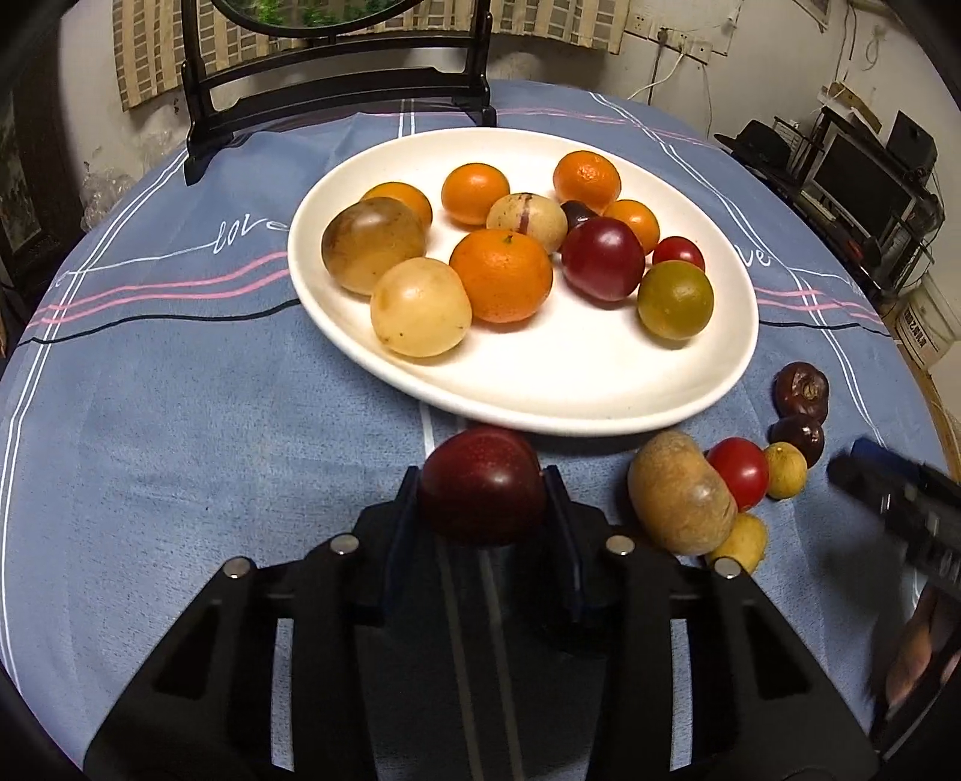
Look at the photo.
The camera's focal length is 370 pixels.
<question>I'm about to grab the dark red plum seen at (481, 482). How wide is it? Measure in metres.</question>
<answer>About 0.034 m, judging by the image.</answer>
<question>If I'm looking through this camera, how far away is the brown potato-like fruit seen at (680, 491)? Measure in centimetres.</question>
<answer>Roughly 9.5 cm from the viewpoint.</answer>
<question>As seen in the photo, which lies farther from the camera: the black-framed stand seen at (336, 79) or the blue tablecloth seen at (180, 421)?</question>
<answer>The black-framed stand sits farther back.</answer>
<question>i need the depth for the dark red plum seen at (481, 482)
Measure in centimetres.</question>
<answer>Depth: 9.4 cm.</answer>
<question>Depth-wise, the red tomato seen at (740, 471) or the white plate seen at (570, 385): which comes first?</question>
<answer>the red tomato</answer>
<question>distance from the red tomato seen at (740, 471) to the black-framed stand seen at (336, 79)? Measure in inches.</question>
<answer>Roughly 19.6 in in a straight line.</answer>
